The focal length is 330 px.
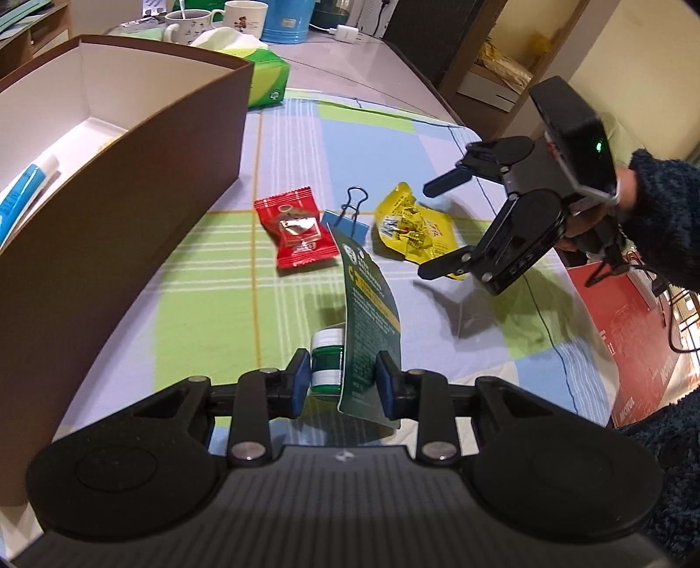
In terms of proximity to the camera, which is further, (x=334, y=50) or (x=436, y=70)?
(x=436, y=70)

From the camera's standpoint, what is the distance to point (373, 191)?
1.084 ft

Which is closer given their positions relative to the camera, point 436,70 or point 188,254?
point 188,254

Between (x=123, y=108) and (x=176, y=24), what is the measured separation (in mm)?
271

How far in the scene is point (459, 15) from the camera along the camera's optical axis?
76.1 centimetres

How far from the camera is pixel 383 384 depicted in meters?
0.118

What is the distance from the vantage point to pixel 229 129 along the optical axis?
22.1cm

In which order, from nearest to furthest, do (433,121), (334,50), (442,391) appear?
1. (442,391)
2. (433,121)
3. (334,50)

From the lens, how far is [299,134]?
34.8cm

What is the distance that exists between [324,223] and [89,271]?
0.186 meters

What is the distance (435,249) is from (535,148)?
0.447 ft

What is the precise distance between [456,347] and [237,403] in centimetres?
21.9

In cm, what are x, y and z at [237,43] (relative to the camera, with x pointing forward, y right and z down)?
(32.1, -13.7, -30.0)

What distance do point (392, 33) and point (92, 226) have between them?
1.064 meters

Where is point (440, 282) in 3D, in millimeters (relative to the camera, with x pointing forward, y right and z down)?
(289, 89, 5)

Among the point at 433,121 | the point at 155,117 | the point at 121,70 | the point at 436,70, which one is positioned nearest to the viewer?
the point at 155,117

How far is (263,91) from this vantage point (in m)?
0.336

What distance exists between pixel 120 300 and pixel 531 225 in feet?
0.942

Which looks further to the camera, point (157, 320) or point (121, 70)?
point (121, 70)

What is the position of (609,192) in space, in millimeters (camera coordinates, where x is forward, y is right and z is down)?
(169, 190, -61)

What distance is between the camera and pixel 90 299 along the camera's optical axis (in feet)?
0.474

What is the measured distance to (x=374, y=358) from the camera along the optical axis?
151 mm

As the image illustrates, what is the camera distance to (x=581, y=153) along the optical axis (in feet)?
0.524
